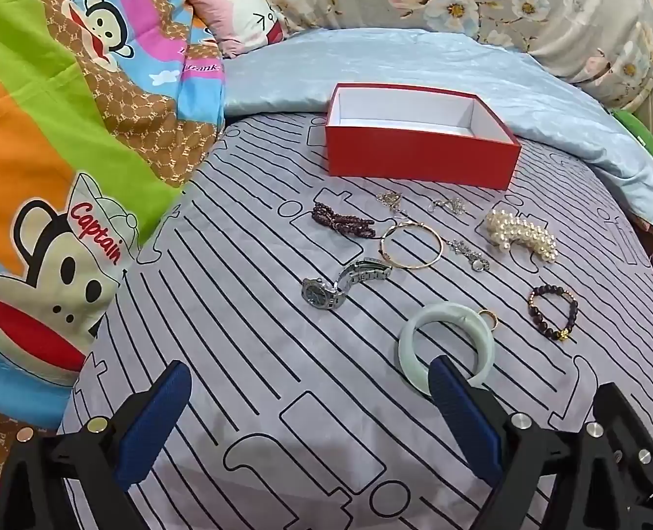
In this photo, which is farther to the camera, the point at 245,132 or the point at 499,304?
the point at 245,132

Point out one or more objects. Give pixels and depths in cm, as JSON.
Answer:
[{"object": "striped bedsheet", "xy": [258, 347], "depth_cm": 21.5}]

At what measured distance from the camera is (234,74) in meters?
0.593

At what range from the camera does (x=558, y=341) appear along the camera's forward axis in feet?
0.643

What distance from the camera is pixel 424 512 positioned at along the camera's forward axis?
0.131m

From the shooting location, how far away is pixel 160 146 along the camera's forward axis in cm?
42.4

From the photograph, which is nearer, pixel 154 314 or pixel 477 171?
pixel 154 314

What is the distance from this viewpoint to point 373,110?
0.436 m

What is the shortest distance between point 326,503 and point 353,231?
0.224 metres

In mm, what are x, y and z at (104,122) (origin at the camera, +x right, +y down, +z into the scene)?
(-308, -206, 302)

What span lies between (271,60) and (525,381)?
2.759 ft

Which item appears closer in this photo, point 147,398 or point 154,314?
point 147,398

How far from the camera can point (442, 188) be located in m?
0.321

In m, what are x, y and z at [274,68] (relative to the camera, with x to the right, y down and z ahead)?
(-0.114, -0.463, 0.590)

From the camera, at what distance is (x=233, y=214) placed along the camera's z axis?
309 mm

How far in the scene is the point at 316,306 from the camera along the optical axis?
0.235 m

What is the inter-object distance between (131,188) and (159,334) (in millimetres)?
213

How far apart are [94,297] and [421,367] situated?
305 millimetres
